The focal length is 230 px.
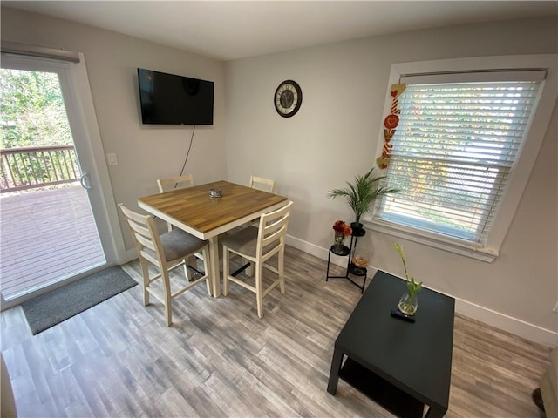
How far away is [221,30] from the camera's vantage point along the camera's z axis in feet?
6.46

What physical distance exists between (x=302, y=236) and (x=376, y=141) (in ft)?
4.76

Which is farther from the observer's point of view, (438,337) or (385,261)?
(385,261)

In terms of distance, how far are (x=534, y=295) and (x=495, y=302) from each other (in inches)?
9.7

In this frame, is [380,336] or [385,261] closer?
[380,336]

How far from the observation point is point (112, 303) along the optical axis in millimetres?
2051

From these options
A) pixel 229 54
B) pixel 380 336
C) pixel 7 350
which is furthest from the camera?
pixel 229 54

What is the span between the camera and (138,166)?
251cm

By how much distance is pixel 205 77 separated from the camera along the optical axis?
2.88 meters

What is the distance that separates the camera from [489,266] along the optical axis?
1.89m

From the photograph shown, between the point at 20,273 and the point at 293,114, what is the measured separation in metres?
3.09

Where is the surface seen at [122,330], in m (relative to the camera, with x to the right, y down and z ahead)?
(-1.23, 0.96, 1.79)

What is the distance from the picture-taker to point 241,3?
1517mm

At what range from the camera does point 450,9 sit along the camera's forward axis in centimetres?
145

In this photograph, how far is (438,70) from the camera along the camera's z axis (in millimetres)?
1748

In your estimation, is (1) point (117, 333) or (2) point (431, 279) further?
(2) point (431, 279)

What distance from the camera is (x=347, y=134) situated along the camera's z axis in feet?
7.55

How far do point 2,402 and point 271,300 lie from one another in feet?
5.34

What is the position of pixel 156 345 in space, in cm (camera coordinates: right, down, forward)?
(-91, 101, 169)

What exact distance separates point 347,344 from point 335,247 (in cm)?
116

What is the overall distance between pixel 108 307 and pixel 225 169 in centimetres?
222

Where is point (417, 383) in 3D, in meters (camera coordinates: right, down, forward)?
(0.67, 0.85, 1.10)

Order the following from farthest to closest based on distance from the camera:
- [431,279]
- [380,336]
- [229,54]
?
[229,54] → [431,279] → [380,336]
